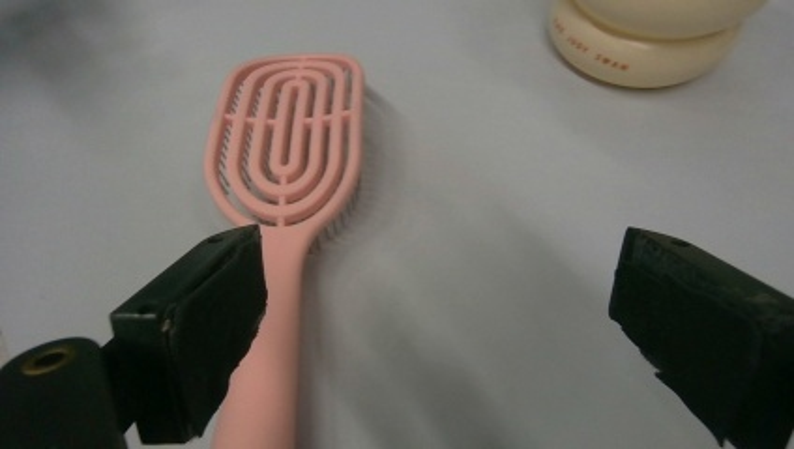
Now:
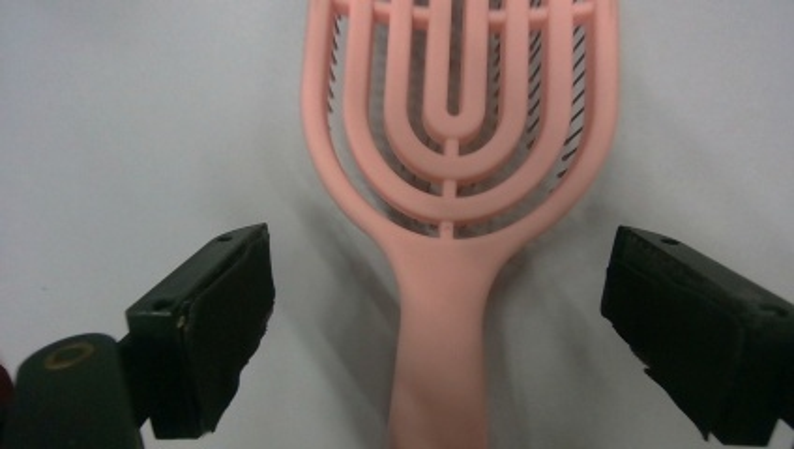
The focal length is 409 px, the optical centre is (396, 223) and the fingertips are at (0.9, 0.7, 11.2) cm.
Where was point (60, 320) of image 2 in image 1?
[56, 324]
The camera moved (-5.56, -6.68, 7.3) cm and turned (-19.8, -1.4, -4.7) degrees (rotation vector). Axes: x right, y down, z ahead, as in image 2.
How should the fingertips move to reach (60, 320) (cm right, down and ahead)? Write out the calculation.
Match in image 1: (56, 324)
Lens distortion: small
Without the rotation = (56, 324) rotated by (19.8, 1.4, 4.7) degrees = (76, 153)
Shift in y = 153 − 320 = -167 px
Pixels from centre = 153 − 223 = -70 px
Depth = (focal length × move down − pixels from centre × move ahead) / shift = (409 × (-6.68) − (-70) × 7.3) / (-167) = (-2732.12 − (-511)) / (-167) = -2221.12 / (-167) = 13.3 cm
Right of the camera ≈ -11.1 cm
Down from the camera ≈ 3.2 cm
From the fingertips = (right, down, depth) − fingertips = (-11.1, 3.2, 13.3) − (0.9, 0.7, 11.2) = (-12.0, 2.5, 2.1) cm
Between the fingers? no
